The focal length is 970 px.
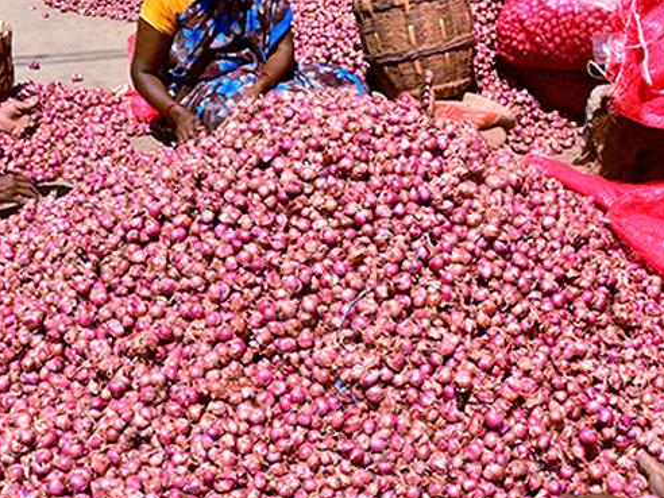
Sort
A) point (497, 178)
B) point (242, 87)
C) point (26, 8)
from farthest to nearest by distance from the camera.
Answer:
point (26, 8) > point (242, 87) > point (497, 178)

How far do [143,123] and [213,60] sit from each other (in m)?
0.50

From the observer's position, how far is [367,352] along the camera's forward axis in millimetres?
2209

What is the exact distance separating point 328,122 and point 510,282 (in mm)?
630

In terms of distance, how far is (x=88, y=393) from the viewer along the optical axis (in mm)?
2226

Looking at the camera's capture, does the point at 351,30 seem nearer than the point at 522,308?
No

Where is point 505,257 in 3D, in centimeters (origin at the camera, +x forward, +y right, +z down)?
(241, 43, 2)

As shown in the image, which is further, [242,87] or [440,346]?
[242,87]

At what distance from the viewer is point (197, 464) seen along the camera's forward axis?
81.0 inches

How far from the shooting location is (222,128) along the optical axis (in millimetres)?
2667

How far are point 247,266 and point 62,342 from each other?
0.48 metres

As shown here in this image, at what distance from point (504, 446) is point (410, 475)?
0.22 meters

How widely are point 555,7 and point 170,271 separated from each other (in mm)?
2001

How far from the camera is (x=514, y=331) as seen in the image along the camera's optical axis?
7.54 feet

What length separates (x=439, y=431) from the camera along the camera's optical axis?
2.15 metres

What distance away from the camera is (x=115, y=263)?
2408mm

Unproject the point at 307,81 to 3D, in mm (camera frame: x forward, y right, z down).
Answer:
(3638, -94, -636)

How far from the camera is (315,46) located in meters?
4.34

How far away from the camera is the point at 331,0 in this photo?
183 inches

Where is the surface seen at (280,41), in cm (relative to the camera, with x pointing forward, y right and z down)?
(367, -20, -80)

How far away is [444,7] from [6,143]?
1.76 meters

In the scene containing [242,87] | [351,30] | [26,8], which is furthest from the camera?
[26,8]

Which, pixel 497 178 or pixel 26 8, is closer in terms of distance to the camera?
pixel 497 178
